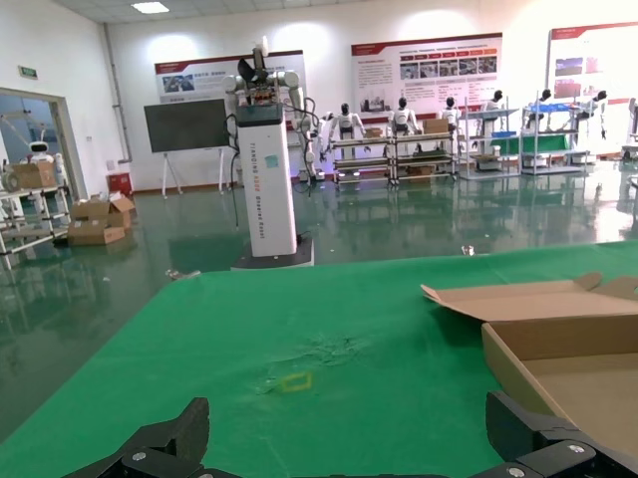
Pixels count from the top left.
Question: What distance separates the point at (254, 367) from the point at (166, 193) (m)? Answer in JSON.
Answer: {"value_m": 7.07}

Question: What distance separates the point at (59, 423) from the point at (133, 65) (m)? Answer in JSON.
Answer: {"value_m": 7.65}

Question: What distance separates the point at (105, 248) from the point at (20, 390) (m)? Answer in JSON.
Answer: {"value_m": 2.50}

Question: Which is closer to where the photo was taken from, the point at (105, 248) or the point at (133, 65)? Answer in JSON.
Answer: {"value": "point at (105, 248)"}

